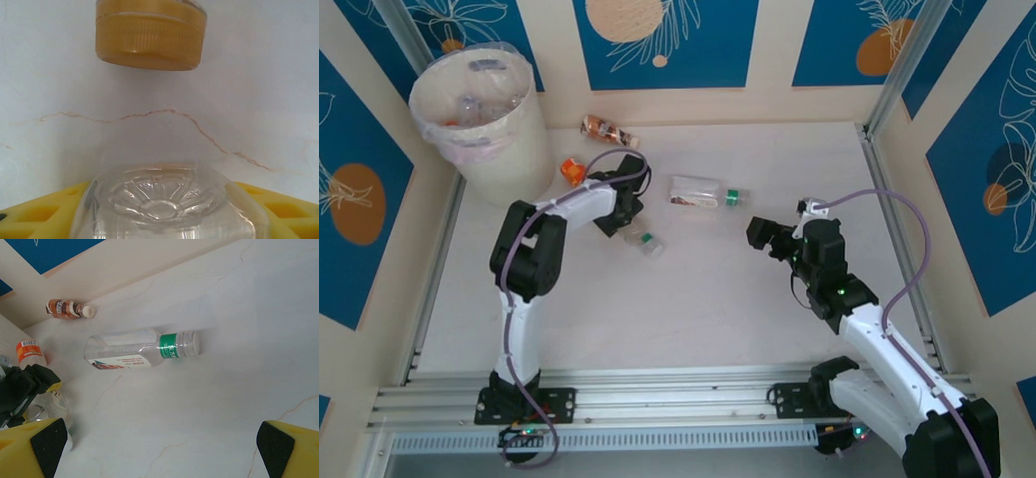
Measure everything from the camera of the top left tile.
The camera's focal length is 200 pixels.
### Estimate the gripper-frame move that brings the fingertips to the bottle at pixel (162, 199). Measure in mm. Answer in a sentence.
In the tool frame, the bottle at pixel (162, 199) is offset from the fingertips by 0 mm to the left, 1 mm down and 3 mm back.

